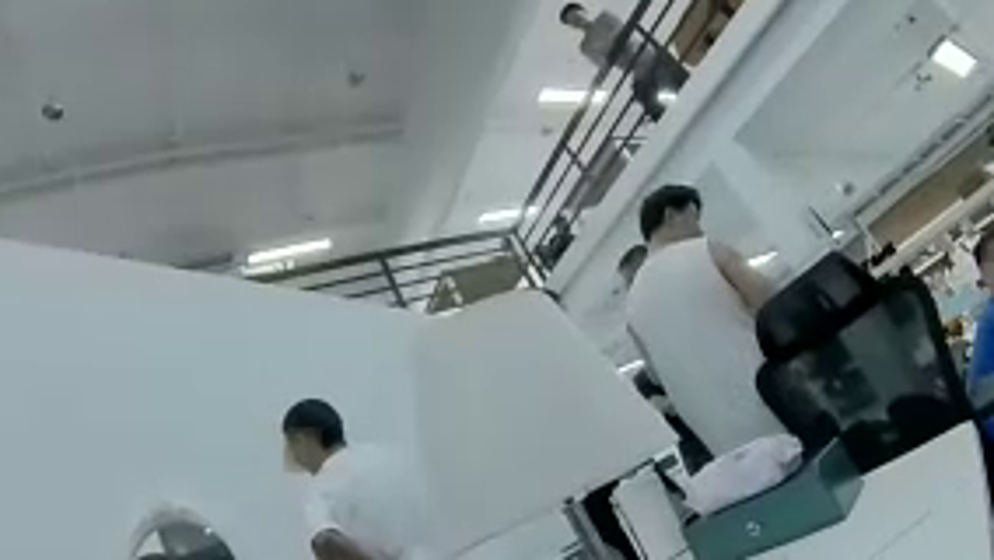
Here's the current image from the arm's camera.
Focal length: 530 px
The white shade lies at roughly 352 millimeters from the camera.
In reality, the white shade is 149 millimeters wide.
